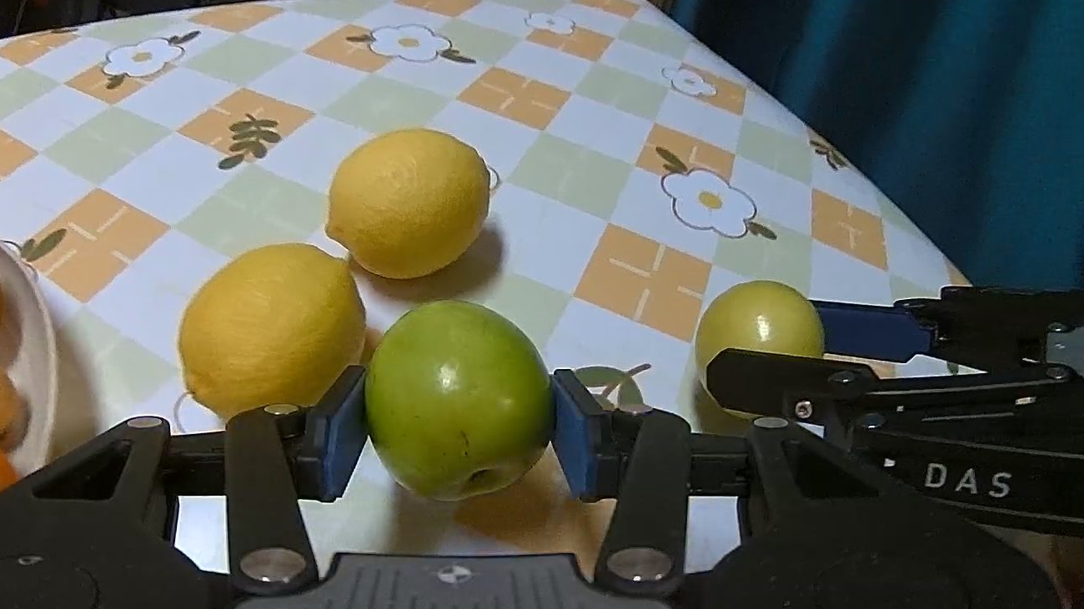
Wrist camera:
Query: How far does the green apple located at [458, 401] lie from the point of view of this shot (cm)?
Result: 12.7
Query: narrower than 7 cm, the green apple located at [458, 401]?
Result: Yes.
